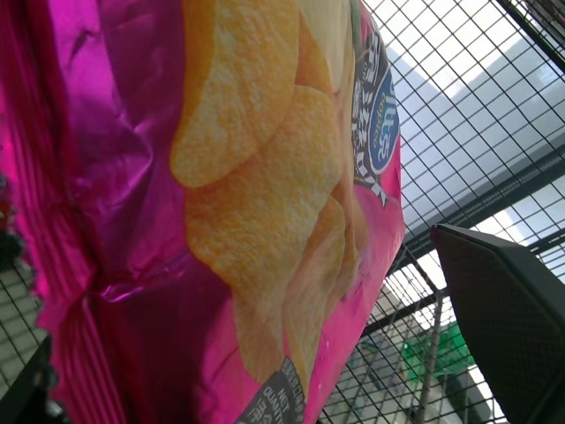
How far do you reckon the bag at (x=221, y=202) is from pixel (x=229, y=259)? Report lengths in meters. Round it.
Approx. 0.01 meters.
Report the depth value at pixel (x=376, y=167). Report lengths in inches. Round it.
Approx. 5 inches.
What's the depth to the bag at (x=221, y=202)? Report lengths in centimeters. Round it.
Approx. 6 centimeters.
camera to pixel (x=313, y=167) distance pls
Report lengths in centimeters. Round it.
Approx. 7 centimeters.
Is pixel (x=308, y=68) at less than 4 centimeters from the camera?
No.
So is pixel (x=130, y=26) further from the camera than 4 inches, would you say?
No.
